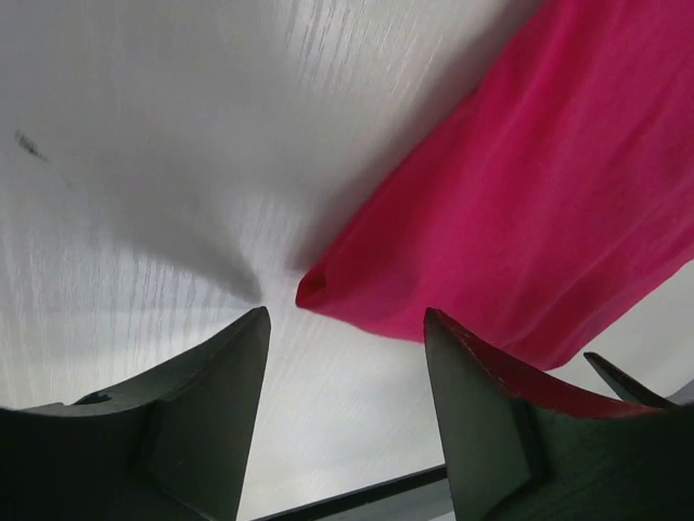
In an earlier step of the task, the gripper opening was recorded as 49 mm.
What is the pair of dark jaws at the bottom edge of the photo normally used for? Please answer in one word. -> Gripping
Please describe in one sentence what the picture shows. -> The picture shows a piece of deep pink fabric lying on a pale, faintly streaked surface, with the two dark fingers of a gripper in the foreground.
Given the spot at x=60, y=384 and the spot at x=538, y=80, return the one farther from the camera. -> the spot at x=60, y=384
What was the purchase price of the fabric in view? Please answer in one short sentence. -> The price of the fabric cannot be determined from the photo.
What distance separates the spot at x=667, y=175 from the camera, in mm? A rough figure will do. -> 170 millimetres
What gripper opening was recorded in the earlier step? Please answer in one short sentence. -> The recorded gripper opening was 49 mm.
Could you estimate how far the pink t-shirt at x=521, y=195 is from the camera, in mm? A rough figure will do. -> 146 millimetres
